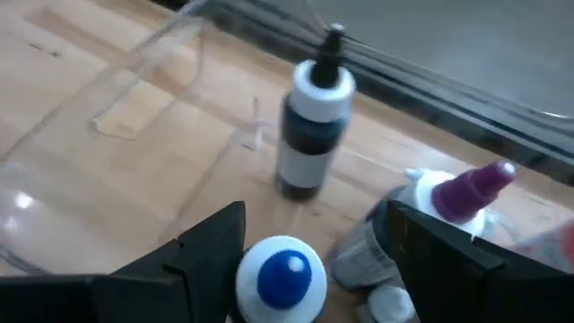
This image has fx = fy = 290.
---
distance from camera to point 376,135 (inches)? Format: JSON {"value_in": 10}
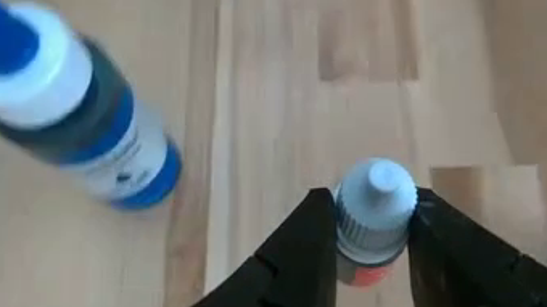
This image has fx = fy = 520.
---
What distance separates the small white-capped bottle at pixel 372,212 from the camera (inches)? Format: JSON {"value_in": 4}
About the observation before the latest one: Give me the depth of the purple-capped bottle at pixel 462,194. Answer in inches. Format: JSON {"value_in": 4}
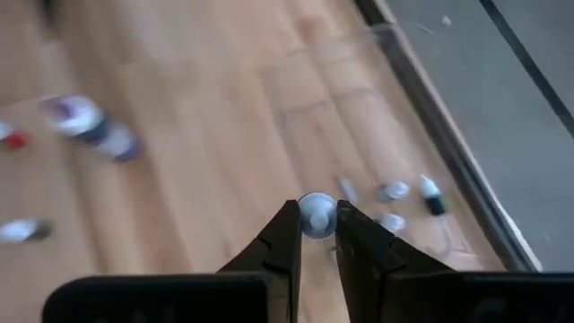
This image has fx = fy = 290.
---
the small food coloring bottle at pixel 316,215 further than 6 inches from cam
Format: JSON {"value": false}
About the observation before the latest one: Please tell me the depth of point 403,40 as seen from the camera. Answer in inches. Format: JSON {"value_in": 9}
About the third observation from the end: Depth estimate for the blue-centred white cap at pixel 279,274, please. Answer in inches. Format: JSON {"value_in": 3}
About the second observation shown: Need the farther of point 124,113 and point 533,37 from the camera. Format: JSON {"value": "point 533,37"}
